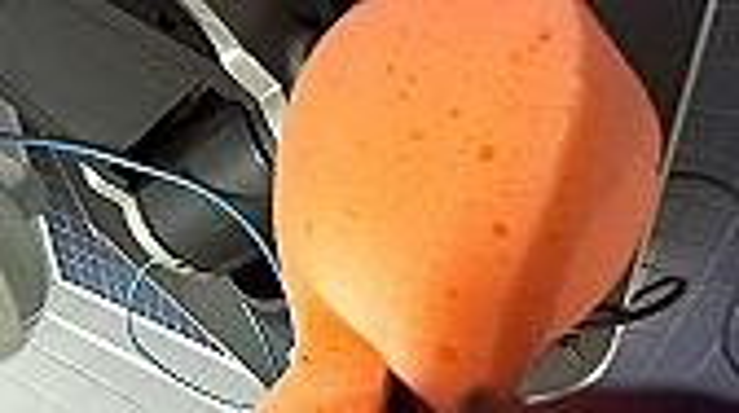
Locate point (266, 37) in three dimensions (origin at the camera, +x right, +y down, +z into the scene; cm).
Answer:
(-4.9, -9.2, 20.4)

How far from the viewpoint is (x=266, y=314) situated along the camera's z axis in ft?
1.207

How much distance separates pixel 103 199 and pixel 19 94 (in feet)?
0.795

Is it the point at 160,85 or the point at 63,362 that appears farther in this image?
the point at 63,362

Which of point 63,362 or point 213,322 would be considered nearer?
point 213,322

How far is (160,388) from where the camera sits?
92.1cm

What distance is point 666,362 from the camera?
0.580 metres

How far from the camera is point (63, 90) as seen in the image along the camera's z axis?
0.206 m

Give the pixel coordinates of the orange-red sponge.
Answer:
(464,199)

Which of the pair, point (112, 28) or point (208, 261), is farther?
point (208, 261)

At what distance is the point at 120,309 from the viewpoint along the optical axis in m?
1.145

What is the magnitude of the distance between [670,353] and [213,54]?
0.724 meters

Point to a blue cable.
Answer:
(160, 169)

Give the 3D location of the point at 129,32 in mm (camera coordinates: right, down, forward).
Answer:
(-106, -82, 176)

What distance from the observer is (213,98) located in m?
0.233

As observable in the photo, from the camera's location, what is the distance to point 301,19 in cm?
22.8

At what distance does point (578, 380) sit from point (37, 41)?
370 mm

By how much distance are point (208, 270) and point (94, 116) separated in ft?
0.413

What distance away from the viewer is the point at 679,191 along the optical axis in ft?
1.602
